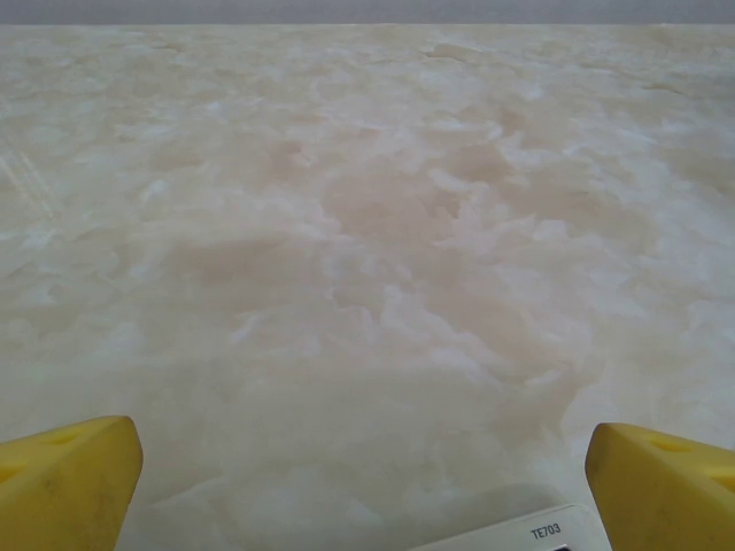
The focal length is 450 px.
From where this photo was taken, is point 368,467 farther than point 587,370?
No

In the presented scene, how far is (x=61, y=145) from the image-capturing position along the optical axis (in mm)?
262

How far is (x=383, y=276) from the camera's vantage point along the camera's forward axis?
0.203m

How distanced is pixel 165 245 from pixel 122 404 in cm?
8.0

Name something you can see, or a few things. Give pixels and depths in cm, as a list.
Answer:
- marbled table [368, 230]: 22.2 cm

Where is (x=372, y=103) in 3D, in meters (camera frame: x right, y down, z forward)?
(0.008, -0.116, 0.298)

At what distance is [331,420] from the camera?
0.523ft

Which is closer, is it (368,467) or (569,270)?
(368,467)

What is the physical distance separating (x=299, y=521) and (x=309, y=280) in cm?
9.7

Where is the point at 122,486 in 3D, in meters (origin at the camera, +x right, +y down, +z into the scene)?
(-0.047, 0.041, 0.088)

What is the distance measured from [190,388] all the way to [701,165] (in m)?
0.301

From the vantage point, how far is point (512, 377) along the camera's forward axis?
0.564ft

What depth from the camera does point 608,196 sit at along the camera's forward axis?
24.3 cm

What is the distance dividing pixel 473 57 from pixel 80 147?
0.922 feet

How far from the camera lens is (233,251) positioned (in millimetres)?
210

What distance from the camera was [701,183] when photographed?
0.253 metres

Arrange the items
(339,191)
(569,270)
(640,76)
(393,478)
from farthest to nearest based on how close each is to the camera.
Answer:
(640,76)
(339,191)
(569,270)
(393,478)

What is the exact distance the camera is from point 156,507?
0.140m
